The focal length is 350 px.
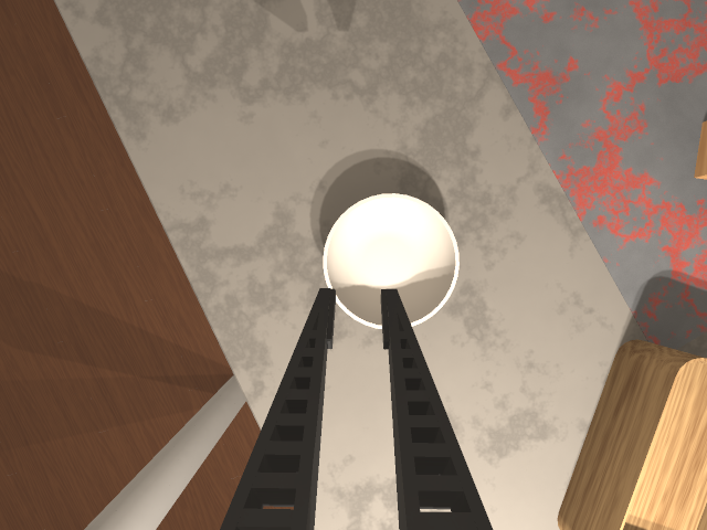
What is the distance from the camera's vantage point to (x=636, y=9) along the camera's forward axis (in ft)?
0.988

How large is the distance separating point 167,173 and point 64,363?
1284mm

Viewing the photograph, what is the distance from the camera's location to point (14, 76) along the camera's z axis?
3.818 feet

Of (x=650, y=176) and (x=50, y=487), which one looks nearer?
(x=650, y=176)

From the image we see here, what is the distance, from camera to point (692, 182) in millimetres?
305

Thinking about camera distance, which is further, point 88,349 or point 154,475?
point 88,349

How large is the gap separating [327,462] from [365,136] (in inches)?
11.26

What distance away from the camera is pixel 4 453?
1189 mm

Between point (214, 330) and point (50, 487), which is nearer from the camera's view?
point (214, 330)

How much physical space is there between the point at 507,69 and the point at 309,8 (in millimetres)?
178

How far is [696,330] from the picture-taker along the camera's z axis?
0.308m

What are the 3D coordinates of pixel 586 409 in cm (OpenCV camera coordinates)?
(20.6, 12.8, 30.8)

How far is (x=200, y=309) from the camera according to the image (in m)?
1.192

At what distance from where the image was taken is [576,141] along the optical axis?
303 mm

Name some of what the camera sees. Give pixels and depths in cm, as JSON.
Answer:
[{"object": "bin", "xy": [632, 441], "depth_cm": 26.6}, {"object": "bowl", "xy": [391, 257], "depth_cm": 29.8}]

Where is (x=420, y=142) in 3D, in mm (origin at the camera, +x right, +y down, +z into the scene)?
(58, -106, 301)

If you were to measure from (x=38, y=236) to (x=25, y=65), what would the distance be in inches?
22.58

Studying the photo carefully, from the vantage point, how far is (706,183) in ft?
1.002
